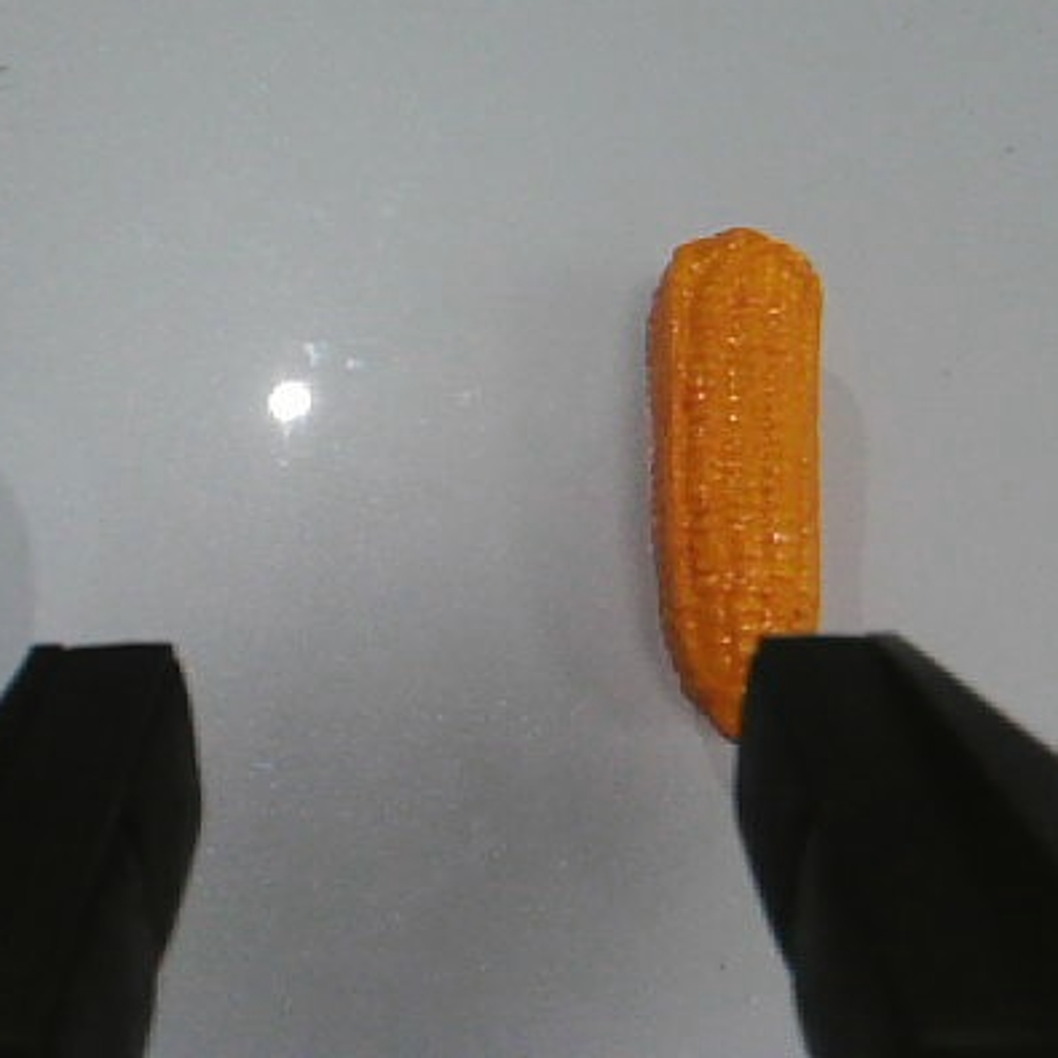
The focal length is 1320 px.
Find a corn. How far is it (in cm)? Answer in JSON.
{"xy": [737, 320], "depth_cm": 34.2}
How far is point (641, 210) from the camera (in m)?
0.416
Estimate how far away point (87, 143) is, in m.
0.459
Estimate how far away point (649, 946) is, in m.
0.307
